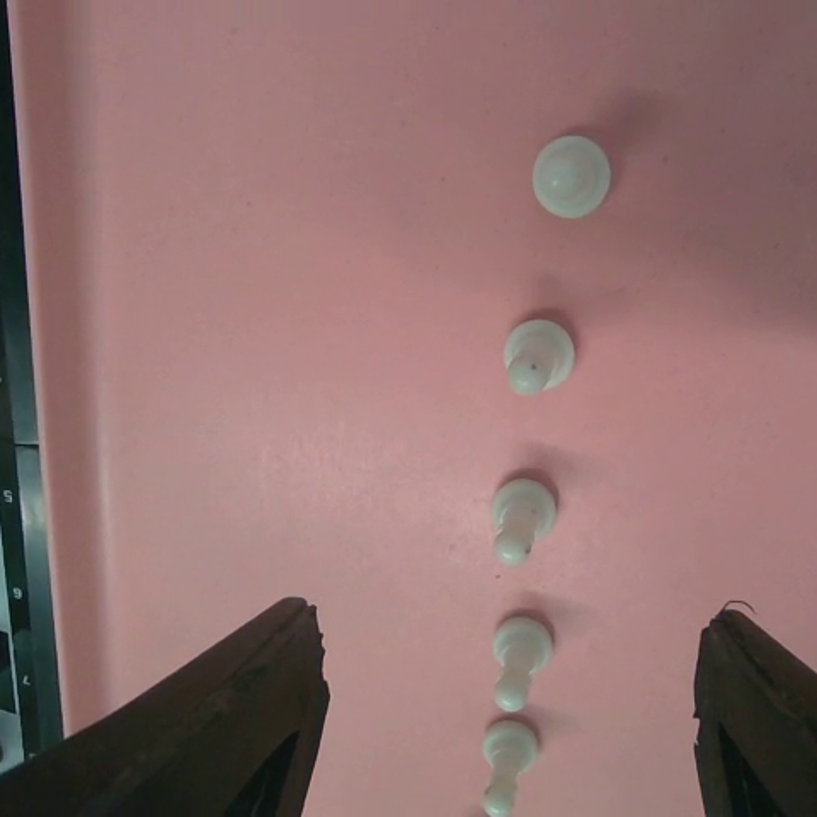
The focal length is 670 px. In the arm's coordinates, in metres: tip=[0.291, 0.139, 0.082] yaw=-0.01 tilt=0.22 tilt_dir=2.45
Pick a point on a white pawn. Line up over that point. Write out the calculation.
White pawn: pixel (525, 642)
Spot straight below the gripper: (568, 463)
Offset right in the picture ≈ -0.010 m
Offset up in the picture ≈ -0.049 m
Picture right, in the arm's axes = (cos(yaw), sin(yaw)) = (cos(-0.01), sin(-0.01)) = (1.000, -0.010)
Picture up, in the arm's axes = (-sin(yaw), cos(yaw)) = (0.010, 1.000)
Move = offset right × picture right + offset up × picture up = -0.010 × (1.000, -0.010) + (-0.049) × (0.010, 1.000) = (-0.010, -0.049) m
Target = tip + move = (0.291, 0.139) + (-0.010, -0.049) = (0.281, 0.090) m
Length of the move = √((-0.010)² + (-0.049)²) = 0.050 m
Lined up before the move (within 0.02 m)? 0.050 ≥ 0.02, so no
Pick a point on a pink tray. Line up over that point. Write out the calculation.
Pink tray: pixel (293, 242)
Spot straight below the gripper: (568, 463)
Offset right in the picture ≈ -0.065 m
Offset up in the picture ≈ 0.051 m
Picture right, in the arm's axes = (cos(yaw), sin(yaw)) = (cos(-0.01), sin(-0.01)) = (1.000, -0.010)
Picture up, in the arm's axes = (-sin(yaw), cos(yaw)) = (0.010, 1.000)
Move = offset right × picture right + offset up × picture up = -0.065 × (1.000, -0.010) + 0.051 × (0.010, 1.000) = (-0.064, 0.052) m
Target = tip + move = (0.291, 0.139) + (-0.064, 0.052) = (0.227, 0.191) m
Length of the move = √((-0.064)² + 0.052²) = 0.082 m
Lined up before the move (within 0.02 m)? 0.082 ≥ 0.02, so no
